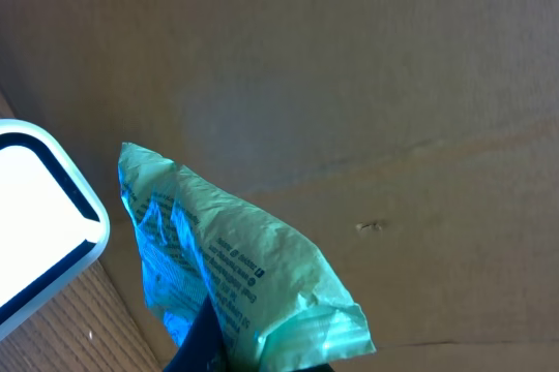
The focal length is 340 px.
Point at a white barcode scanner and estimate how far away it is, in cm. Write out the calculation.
Pixel: (20, 220)
Opposite edges: (20, 121), (20, 323)
Span in pixels = 323 - 121 = 202 px
Actual span ≈ 9.9 cm
Distance from the camera = focal length * actual span / span in pixels = 340 * 9.9 / 202 = 16.7 cm
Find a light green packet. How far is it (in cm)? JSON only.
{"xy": [219, 251], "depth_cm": 8.2}
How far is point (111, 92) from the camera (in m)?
0.242
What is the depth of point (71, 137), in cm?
26.7
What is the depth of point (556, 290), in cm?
19.2
